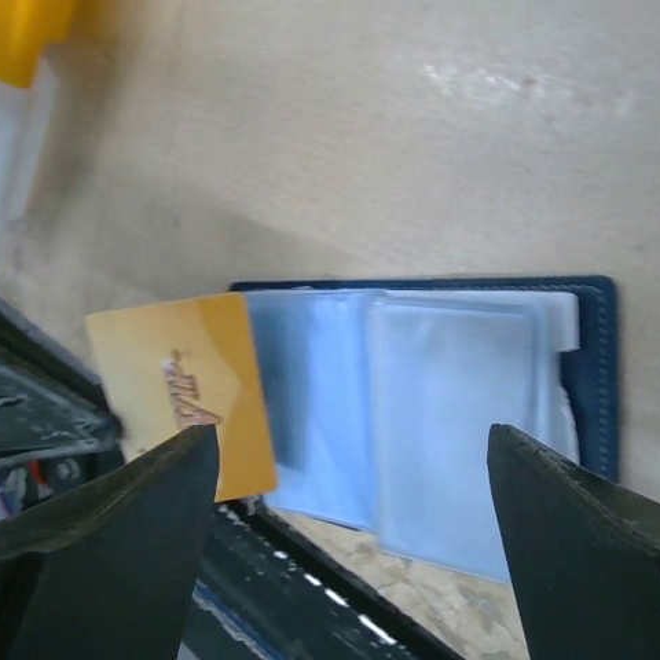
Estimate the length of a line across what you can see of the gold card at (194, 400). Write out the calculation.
Actual size ≈ 5.2 cm
Endpoints: (117, 414), (261, 389)
Size in the image = sqrt((261 - 117)^2 + (414 - 389)^2) = 146 px
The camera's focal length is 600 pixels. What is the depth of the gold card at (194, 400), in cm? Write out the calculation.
Depth = focal length * actual size / size in the image = 600 * 5.2 / 146 = 21.4 cm
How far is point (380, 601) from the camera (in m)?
0.256
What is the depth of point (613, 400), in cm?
17.2
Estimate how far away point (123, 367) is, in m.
0.209
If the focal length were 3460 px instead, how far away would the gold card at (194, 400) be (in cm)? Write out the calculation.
Depth = focal length * actual size / size in the image = 3460 * 5.2 / 146 = 123.2 cm
